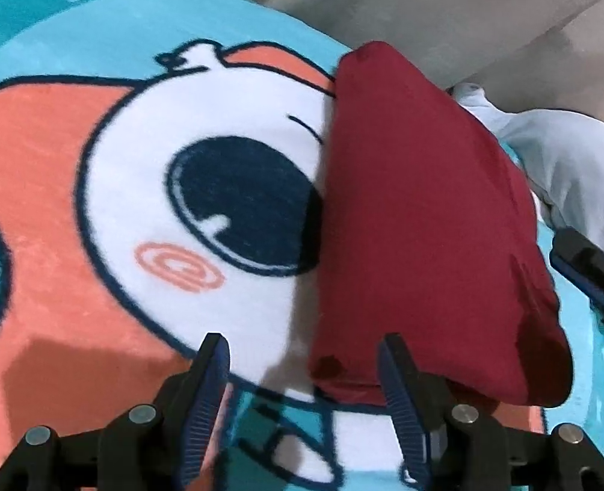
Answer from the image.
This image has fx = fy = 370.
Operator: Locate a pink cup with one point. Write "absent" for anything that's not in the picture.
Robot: absent
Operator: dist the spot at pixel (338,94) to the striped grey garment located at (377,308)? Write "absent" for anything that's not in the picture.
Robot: absent
